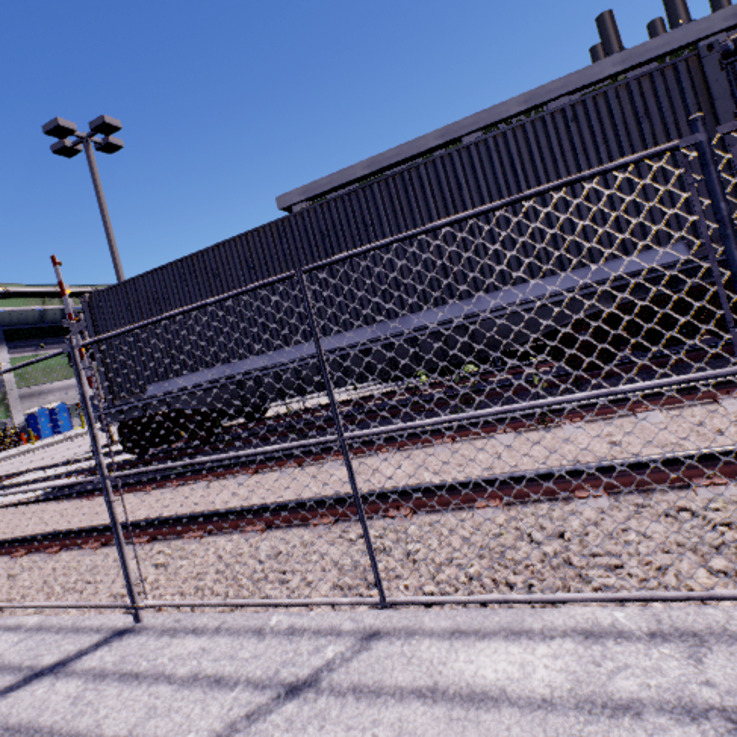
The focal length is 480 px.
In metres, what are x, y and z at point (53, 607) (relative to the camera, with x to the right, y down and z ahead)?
(-2.68, 2.00, 4.09)

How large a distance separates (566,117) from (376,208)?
313 centimetres

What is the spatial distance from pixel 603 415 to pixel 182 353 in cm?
796

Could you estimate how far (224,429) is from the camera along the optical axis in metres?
12.7

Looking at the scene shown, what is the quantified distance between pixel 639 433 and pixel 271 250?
6.66 metres

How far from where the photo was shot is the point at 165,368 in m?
10.3

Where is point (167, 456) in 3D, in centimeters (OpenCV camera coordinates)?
(-449, 189, 1061)

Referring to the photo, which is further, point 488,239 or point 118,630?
point 488,239

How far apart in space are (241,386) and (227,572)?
5.78 meters

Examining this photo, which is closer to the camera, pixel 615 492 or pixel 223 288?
pixel 615 492

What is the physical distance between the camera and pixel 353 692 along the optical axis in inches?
101

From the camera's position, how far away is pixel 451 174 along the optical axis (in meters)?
7.70

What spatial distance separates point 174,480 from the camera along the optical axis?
7.52 meters

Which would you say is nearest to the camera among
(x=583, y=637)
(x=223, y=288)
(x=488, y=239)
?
(x=583, y=637)

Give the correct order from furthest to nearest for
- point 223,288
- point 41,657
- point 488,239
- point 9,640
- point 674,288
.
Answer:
1. point 223,288
2. point 488,239
3. point 674,288
4. point 9,640
5. point 41,657

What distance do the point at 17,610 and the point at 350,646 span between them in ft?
11.7

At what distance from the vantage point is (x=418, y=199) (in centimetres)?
792

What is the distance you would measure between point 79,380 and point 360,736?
299 cm

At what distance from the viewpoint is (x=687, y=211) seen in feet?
22.2

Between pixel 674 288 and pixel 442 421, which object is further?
pixel 674 288

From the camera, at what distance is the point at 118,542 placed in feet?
12.2

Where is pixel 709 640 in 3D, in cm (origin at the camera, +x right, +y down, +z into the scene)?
(151, 120, 240)

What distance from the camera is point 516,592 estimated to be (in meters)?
2.97
